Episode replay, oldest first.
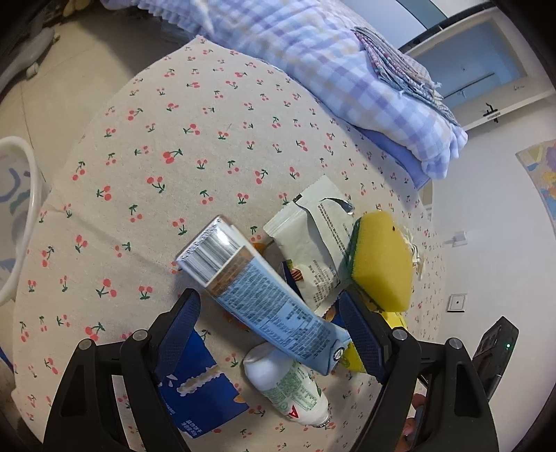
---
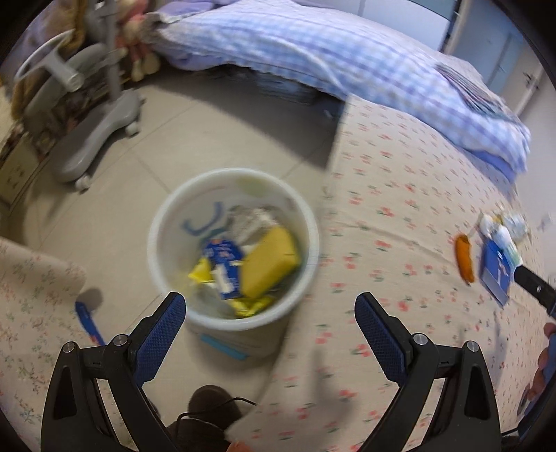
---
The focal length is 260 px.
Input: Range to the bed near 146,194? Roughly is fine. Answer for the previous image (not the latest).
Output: Roughly 15 cm
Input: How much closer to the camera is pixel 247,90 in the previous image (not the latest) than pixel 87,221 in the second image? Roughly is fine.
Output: 32 cm
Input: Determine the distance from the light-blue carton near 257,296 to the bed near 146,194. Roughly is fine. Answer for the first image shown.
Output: Roughly 12 cm
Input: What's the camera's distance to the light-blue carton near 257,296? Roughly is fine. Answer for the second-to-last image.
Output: Roughly 10 cm
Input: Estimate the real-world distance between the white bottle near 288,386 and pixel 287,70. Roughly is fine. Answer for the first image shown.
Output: Roughly 41 cm
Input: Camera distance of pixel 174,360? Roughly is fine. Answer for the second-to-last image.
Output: Roughly 7 cm
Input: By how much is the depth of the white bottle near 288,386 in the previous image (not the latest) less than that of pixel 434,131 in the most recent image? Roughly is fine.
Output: 17 cm
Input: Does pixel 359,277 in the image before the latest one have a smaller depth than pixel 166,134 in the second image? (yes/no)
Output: Yes
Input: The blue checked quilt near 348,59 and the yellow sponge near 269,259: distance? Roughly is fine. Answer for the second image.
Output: Roughly 51 cm
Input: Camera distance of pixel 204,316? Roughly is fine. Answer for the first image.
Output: Roughly 15 cm
